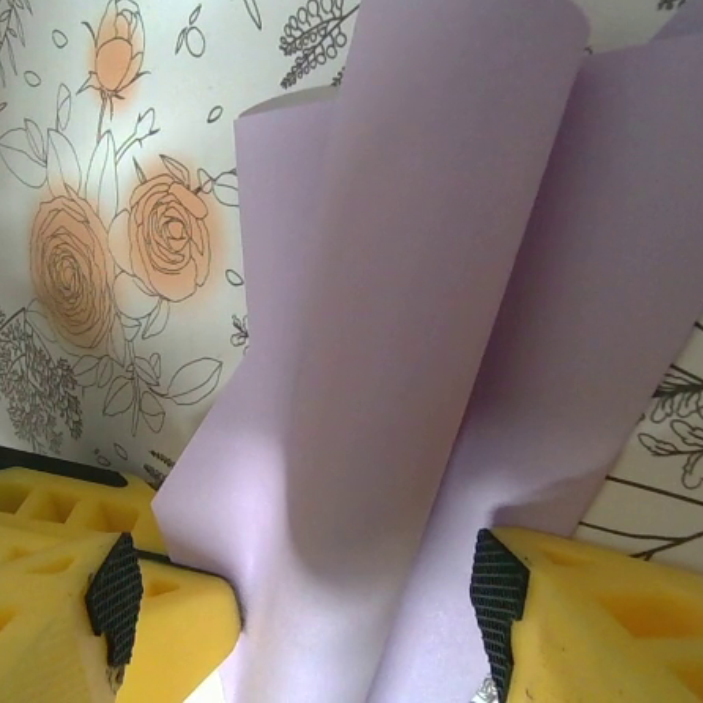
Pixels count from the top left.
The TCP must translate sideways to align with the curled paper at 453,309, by 18 millimeters right.
